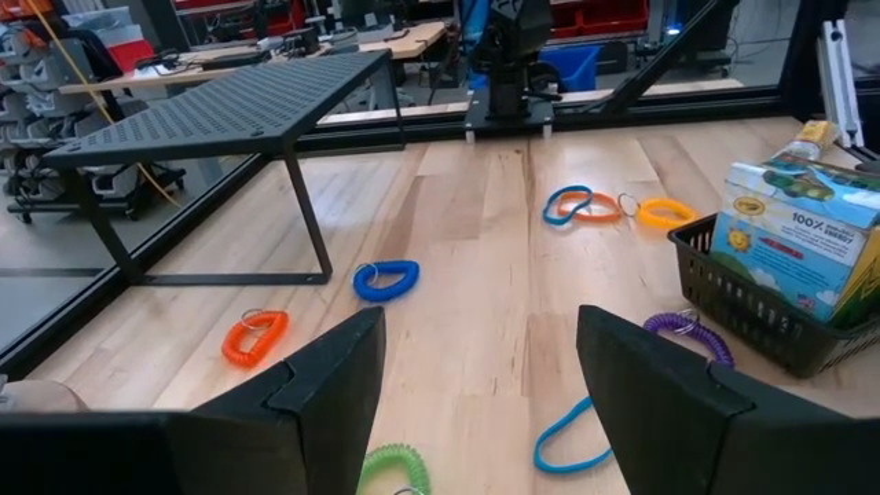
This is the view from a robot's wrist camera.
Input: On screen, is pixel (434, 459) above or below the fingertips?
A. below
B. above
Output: A
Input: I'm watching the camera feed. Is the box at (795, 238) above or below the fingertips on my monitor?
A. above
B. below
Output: A
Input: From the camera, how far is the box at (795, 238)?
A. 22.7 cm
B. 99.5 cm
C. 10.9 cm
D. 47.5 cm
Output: A
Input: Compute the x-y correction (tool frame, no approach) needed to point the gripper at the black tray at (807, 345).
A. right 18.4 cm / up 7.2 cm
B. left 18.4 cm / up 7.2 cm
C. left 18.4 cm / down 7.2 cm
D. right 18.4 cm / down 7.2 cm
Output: D
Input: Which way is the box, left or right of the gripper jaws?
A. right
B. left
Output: A
